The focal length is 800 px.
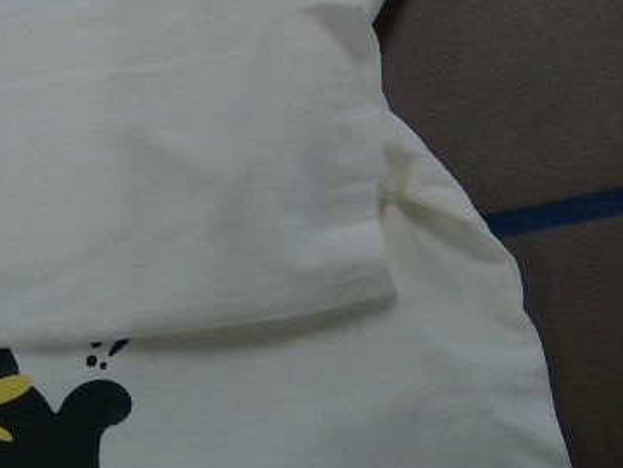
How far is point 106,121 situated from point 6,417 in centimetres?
13.4

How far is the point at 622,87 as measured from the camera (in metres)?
0.306

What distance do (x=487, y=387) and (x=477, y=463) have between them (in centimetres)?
2.5

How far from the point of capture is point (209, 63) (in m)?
0.351

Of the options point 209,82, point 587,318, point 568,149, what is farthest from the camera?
point 209,82

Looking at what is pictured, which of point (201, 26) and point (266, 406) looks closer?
point (266, 406)

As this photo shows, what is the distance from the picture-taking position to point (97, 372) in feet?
1.030

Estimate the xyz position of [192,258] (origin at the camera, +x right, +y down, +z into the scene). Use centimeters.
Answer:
(-4.7, 1.0, 31.4)

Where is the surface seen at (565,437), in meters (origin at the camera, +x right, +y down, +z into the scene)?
(0.082, 0.066, 0.272)

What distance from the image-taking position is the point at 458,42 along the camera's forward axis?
329 mm

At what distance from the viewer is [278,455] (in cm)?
28.8

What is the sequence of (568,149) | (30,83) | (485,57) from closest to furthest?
(568,149), (485,57), (30,83)

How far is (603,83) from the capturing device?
0.308 metres

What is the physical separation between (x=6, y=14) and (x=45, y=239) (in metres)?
0.131

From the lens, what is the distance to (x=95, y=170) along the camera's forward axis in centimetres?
34.2

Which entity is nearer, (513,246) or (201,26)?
(513,246)

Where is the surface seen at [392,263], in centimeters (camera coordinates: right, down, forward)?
(3.0, 1.1, 30.1)

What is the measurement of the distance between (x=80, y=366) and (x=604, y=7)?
0.249 metres

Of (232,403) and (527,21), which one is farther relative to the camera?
(527,21)

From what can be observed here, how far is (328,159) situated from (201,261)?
6.4 centimetres

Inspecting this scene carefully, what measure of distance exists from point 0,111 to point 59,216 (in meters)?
0.071

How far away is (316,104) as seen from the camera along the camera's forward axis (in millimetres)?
299

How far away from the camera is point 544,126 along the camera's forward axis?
0.308 metres
